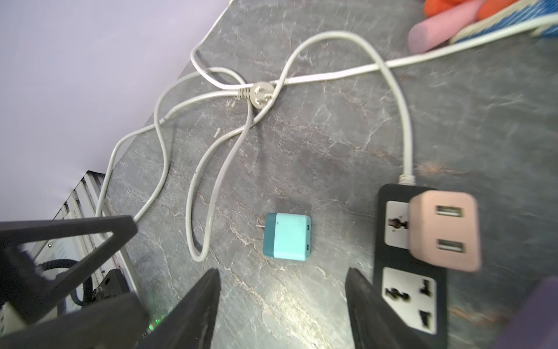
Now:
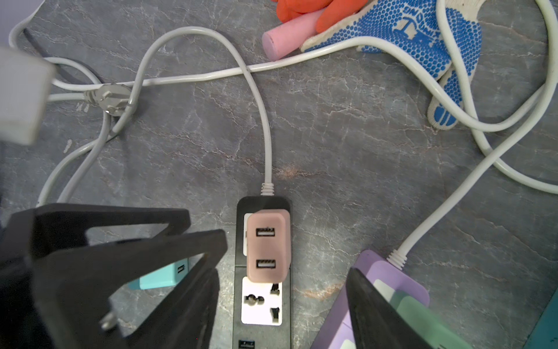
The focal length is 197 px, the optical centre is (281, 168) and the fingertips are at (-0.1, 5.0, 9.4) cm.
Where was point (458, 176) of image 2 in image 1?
out of view
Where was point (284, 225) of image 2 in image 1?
[473, 207]
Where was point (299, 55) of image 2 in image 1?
[448, 46]
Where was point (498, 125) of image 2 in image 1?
out of view
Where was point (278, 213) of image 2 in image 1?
[462, 193]
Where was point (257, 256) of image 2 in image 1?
[439, 236]
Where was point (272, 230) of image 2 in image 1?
[457, 210]
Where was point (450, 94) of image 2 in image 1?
out of view
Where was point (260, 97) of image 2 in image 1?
[399, 90]
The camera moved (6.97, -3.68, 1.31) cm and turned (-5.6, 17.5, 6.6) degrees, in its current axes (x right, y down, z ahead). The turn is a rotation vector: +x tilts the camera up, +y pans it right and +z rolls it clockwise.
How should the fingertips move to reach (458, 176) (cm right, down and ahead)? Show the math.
Match in image 1: out of view, so can't triangulate
Estimated depth ~ 19.1 cm
Right of the camera = (x - centre x) * depth / focal length = (458 - 281) * 19.1 / 197 = 17.2 cm
Down from the camera = (y - centre y) * depth / focal length = (176 - 168) * 19.1 / 197 = 0.8 cm
From the fingertips = (right, down, depth) - fingertips = (17.2, 0.8, 19.1) - (-0.1, 5.0, 9.4) = (17.3, -4.2, 9.7) cm
Would closing now pinch that exact spot? no
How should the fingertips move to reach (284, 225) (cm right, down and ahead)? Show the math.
Match in image 1: (473, 207)
Lens distortion: small
Without the rotation = (473, 207) rotated by (5.6, -17.5, -6.6) degrees = (381, 167)
Parallax in x = 381 - 284 = 97 px
Pixels from centre = 381 - 281 = 100 px
Depth = (focal length * move right - pixels from centre * move ahead) / parallax = (197 * 6.97 - 100 * 1.31) / 97 = (1373.09 - 131) / 97 = 1242.09 / 97 = 12.8 cm
Right of the camera ~ 0.2 cm
Down from the camera ~ 3.5 cm
From the fingertips = (right, down, depth) - fingertips = (0.2, 3.5, 12.8) - (-0.1, 5.0, 9.4) = (0.3, -1.5, 3.4) cm
Would closing now pinch that exact spot? no
